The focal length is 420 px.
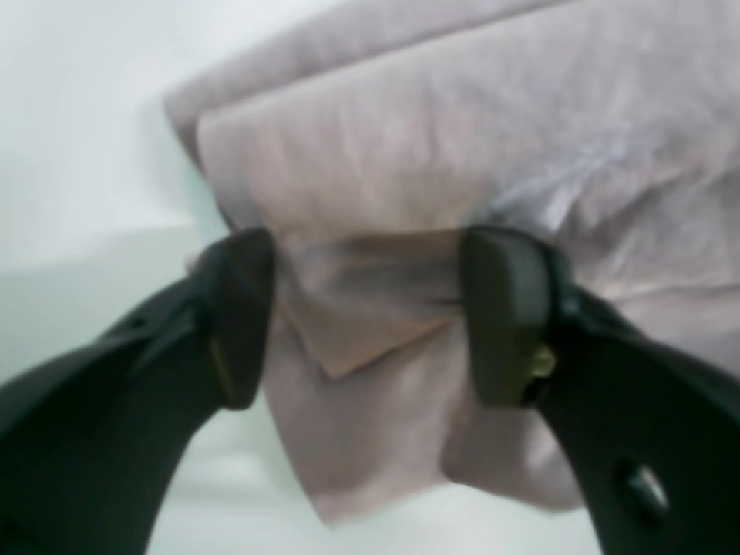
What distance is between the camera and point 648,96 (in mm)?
88

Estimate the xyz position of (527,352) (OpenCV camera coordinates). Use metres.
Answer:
(0.030, 0.014, 0.078)

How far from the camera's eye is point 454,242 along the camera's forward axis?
0.337 ft

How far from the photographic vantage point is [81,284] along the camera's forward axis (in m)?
0.15

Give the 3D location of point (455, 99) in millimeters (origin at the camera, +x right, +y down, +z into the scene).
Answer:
(19, -40, 93)

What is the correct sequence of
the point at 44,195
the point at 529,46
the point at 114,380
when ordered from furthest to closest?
the point at 44,195
the point at 529,46
the point at 114,380

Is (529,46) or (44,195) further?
(44,195)

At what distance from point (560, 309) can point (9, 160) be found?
0.17 metres

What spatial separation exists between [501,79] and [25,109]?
0.471 feet

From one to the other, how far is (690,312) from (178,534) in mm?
216

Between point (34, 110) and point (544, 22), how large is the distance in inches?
5.85

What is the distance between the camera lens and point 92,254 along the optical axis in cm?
14.5

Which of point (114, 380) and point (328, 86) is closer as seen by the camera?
point (114, 380)

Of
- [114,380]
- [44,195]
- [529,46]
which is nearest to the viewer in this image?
[114,380]

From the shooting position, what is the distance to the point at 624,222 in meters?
0.10

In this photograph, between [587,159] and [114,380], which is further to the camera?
[587,159]

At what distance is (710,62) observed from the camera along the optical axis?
8.5cm

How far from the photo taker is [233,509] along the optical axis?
17.5cm

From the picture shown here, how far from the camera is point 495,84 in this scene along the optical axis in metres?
0.09

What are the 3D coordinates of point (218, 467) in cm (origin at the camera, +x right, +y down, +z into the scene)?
(-6.1, 7.6, 16.8)

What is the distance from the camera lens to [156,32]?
0.378 feet

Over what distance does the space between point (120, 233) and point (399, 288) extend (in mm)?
97

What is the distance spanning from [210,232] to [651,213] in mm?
120
